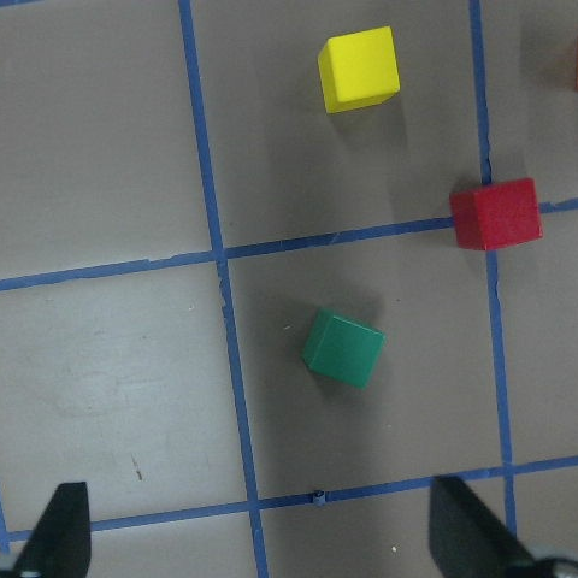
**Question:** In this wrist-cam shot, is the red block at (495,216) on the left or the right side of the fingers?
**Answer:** right

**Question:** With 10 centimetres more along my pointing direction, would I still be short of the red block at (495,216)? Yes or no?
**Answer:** Yes

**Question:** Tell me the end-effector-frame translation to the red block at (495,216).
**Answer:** Right by 21.1 centimetres, up by 8.4 centimetres, forward by 29.7 centimetres

